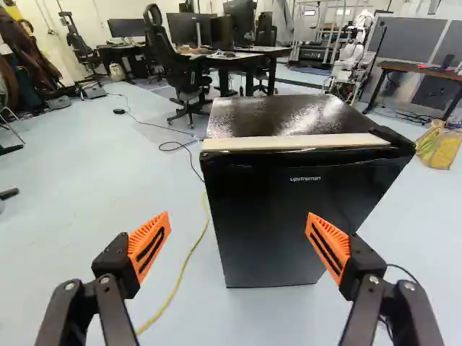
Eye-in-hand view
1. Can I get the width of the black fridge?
45.3 centimeters
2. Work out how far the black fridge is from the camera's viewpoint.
51.7 centimeters
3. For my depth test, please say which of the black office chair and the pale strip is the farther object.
the black office chair
